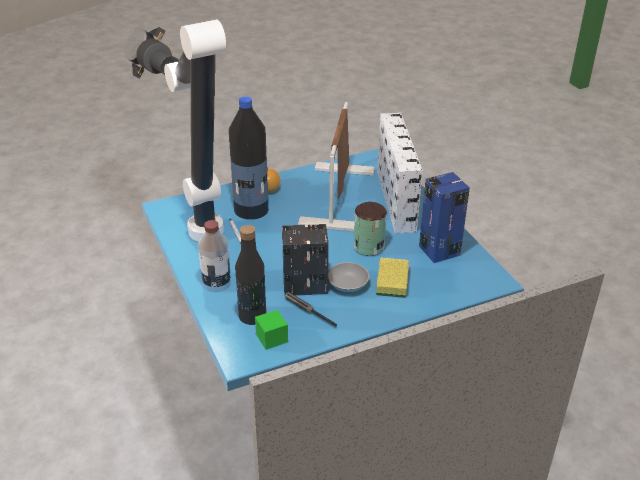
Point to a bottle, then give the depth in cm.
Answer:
(248,162), 193.8 cm

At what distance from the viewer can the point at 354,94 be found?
3928 mm

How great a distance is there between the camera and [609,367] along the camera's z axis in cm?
249.9

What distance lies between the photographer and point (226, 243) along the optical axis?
1768 mm

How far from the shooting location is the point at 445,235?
1.866 m

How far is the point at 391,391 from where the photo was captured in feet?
4.947

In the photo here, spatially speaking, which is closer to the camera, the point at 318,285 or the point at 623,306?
the point at 318,285

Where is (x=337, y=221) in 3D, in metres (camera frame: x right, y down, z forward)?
(0.043, -0.046, 2.015)

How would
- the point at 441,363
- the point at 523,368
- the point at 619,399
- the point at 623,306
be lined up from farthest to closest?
1. the point at 623,306
2. the point at 619,399
3. the point at 523,368
4. the point at 441,363

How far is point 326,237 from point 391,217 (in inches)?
13.21

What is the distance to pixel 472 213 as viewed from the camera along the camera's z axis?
3.145 metres

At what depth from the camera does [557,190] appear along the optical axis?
3275 mm

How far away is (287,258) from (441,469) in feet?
1.827

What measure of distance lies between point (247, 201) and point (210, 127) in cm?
30.0

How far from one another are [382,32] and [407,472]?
10.734 feet

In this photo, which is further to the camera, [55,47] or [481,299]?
[55,47]

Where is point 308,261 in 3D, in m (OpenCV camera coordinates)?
(-0.025, 0.046, 1.755)

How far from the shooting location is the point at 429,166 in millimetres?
3414
